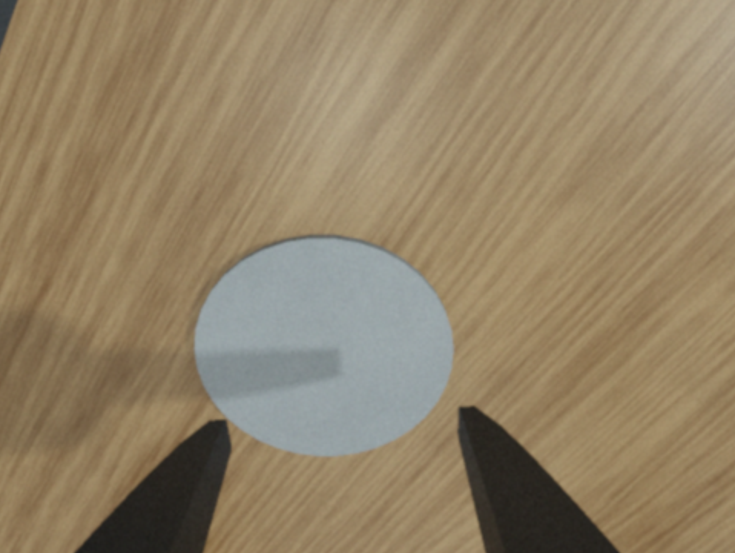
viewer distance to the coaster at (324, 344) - 18.3 cm
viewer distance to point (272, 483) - 21.6 cm
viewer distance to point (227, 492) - 21.8 cm
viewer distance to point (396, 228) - 16.9 cm
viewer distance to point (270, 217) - 16.7 cm
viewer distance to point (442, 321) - 18.0 cm
